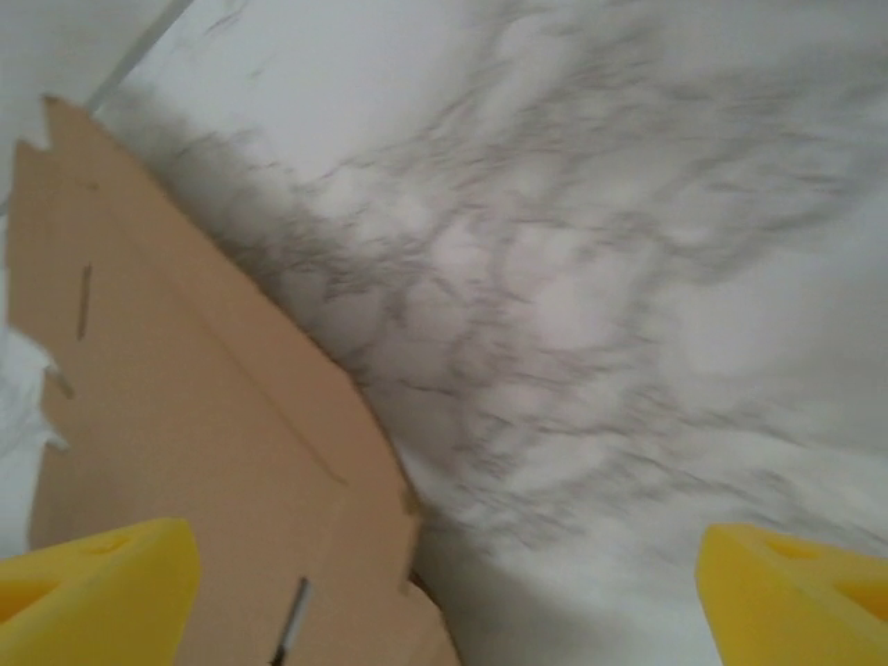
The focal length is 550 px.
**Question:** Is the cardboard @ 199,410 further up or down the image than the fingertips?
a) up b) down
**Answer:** a

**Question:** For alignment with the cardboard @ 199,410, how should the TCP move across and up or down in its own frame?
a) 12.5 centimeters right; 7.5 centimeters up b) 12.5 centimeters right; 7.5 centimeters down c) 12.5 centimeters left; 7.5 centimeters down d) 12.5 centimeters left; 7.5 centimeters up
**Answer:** c

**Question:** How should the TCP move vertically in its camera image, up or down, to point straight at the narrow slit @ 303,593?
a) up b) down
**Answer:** b

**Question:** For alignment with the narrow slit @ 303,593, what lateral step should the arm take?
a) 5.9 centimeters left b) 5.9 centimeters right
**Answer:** a

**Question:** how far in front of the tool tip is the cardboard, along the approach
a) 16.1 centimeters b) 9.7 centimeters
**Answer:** a

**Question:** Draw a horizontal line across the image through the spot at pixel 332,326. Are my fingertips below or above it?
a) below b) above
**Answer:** a

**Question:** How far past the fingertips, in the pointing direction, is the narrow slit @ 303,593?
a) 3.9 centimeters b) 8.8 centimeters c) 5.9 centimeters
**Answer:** b

